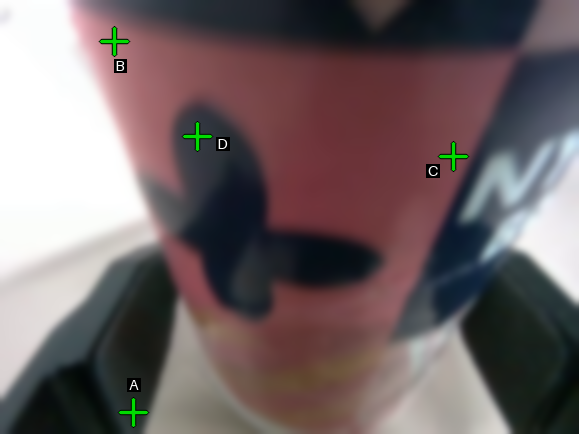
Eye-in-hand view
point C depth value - 44 mm
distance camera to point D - 44 mm
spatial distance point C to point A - 69 mm
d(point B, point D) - 25 mm
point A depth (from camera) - 65 mm
